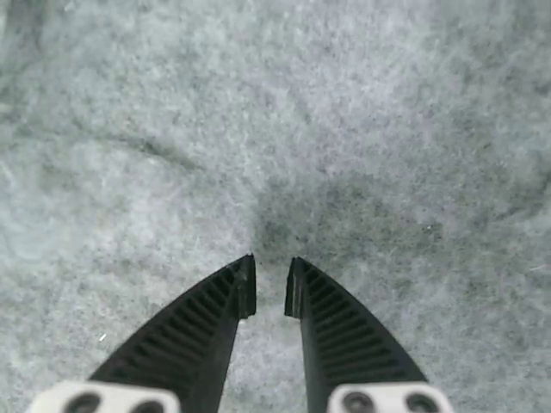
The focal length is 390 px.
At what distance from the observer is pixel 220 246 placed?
12.8 centimetres

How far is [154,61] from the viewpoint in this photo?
11.6 centimetres

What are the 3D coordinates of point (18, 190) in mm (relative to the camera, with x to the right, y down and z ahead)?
(-85, -5, 124)

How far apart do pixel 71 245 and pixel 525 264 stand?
149 mm

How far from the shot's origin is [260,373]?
0.14m

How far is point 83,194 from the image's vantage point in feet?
0.41

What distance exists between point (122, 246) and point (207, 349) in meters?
0.06

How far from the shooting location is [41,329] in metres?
0.14

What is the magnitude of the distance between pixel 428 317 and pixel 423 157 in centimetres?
5.4

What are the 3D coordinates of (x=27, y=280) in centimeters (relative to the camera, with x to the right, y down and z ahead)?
(-8.8, 2.5, 13.2)

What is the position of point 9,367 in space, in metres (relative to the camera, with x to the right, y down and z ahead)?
(-0.101, 0.059, 0.141)

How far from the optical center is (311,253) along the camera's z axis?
0.421ft

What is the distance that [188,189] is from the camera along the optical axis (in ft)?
0.41

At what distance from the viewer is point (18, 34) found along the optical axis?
0.375 ft

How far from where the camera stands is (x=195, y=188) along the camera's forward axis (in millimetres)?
124

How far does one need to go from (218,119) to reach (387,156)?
0.05 metres

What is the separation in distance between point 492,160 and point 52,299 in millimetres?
152

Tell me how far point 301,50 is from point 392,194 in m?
0.05
